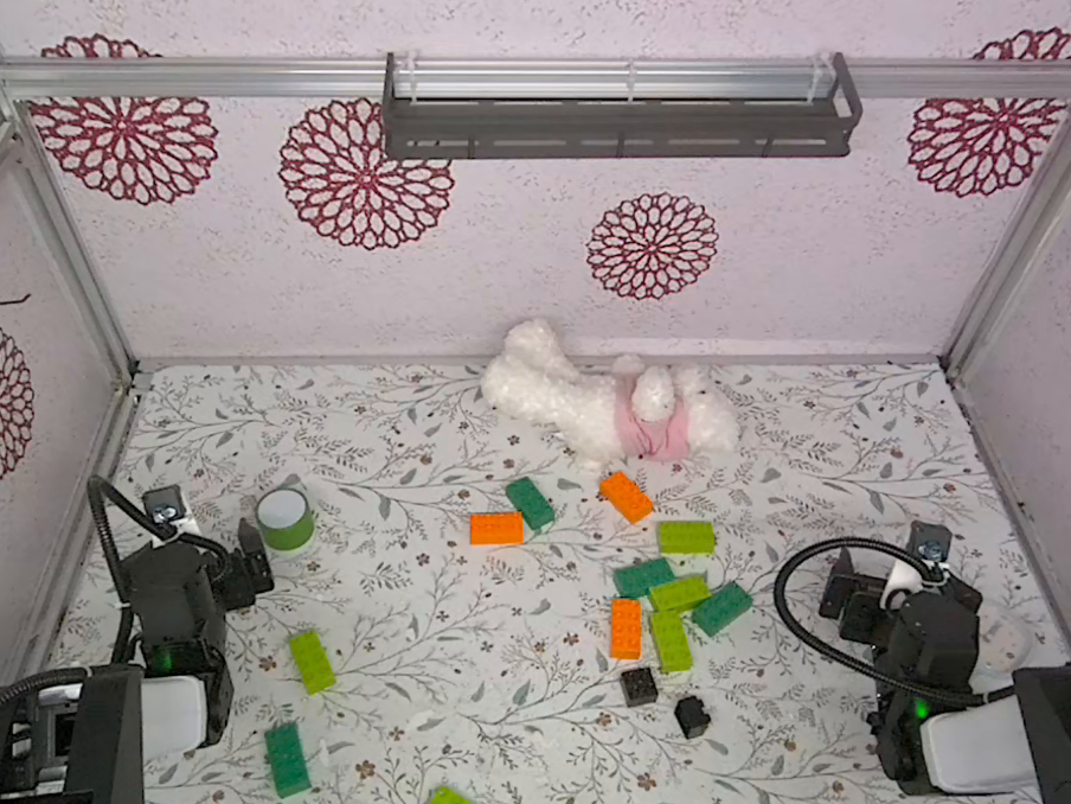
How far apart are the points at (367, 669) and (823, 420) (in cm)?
67.6
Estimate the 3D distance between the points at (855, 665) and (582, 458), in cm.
45.6
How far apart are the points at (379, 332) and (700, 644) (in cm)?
61.2
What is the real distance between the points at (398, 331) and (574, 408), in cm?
32.6
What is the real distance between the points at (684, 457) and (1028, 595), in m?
0.417
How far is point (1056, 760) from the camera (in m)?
0.505
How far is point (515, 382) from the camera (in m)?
1.055
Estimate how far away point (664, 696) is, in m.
0.927
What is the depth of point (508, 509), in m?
1.080
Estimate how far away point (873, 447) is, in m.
1.147
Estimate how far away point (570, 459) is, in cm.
113.0
